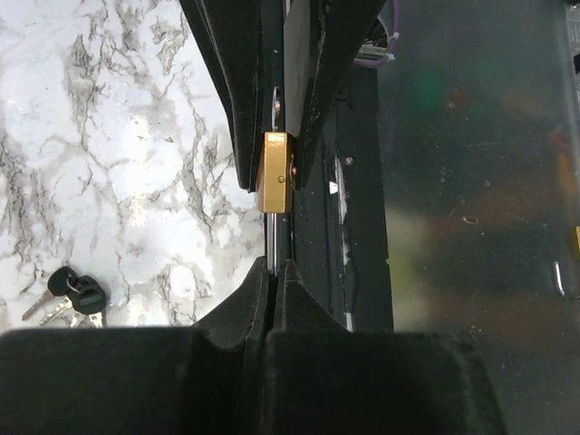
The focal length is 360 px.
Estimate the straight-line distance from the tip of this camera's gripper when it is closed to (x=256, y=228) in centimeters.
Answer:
27.2

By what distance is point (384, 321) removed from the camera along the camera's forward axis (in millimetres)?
441

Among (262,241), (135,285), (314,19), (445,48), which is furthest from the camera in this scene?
(445,48)

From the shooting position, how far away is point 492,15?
0.567 m

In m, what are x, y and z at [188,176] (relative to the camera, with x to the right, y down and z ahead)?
(-0.120, -0.052, 0.406)

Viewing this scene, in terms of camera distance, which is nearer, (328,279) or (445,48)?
(328,279)

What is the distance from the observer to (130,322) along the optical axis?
1.207ft

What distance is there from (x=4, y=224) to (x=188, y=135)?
206 mm

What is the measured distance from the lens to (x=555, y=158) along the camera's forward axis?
1.828ft

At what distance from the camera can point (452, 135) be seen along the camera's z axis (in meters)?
0.511

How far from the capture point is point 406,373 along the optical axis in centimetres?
3.1

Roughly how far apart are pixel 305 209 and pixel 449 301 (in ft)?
0.756

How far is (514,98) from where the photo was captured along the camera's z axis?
0.553m

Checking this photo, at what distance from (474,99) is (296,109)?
519 millimetres

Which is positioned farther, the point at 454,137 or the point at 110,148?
the point at 454,137

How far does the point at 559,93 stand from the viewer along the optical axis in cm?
58.1

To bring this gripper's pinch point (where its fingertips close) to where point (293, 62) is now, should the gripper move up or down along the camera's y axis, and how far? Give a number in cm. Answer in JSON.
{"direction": "up", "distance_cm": 7.3}

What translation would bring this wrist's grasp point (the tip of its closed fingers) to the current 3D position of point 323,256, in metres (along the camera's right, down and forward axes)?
(0.045, 0.023, 0.286)

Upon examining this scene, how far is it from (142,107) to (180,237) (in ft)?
0.514

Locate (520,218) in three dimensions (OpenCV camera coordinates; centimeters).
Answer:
(33.9, -0.4, 52.2)

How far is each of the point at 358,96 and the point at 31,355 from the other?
0.495 metres

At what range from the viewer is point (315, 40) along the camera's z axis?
0.096 metres

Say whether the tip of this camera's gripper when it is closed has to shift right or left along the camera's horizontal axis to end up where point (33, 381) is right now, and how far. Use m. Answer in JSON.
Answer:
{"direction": "left", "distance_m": 0.016}

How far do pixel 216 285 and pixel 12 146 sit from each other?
255mm

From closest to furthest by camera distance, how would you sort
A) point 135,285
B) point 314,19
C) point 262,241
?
point 314,19 < point 135,285 < point 262,241

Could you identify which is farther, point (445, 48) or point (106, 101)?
point (445, 48)

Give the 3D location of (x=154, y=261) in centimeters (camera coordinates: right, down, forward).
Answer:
(-14.9, 4.3, 38.3)
